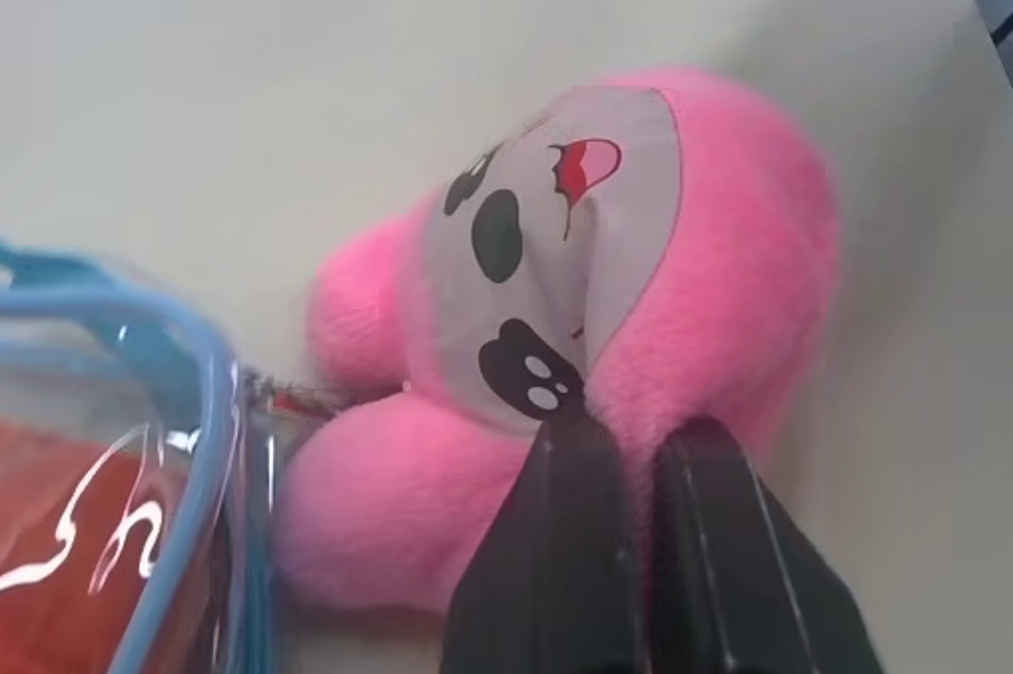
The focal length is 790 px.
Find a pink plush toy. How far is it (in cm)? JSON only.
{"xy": [631, 262], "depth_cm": 9.0}
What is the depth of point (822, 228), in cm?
10.4
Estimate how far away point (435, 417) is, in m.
0.116
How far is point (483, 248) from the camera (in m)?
0.117
